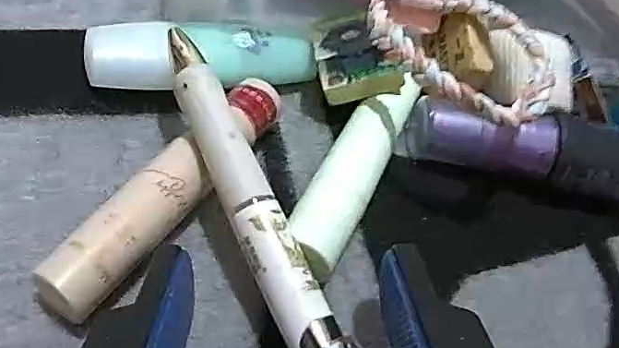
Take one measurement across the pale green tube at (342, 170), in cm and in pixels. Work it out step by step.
Real span ≈ 1.5 cm
Edges: (323, 160), (375, 187)
Apparent span = sqrt((375 - 323)^2 + (187 - 160)^2) = 59 px
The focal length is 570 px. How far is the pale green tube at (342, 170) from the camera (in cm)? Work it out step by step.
Distance = focal length * real span / apparent span = 570 * 1.5 / 59 = 14.5 cm
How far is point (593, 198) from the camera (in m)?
0.18
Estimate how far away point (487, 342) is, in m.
0.09
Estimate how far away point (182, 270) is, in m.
0.11
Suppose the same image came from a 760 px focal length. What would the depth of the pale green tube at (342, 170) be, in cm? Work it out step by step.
Distance = focal length * real span / apparent span = 760 * 1.5 / 59 = 19.3 cm
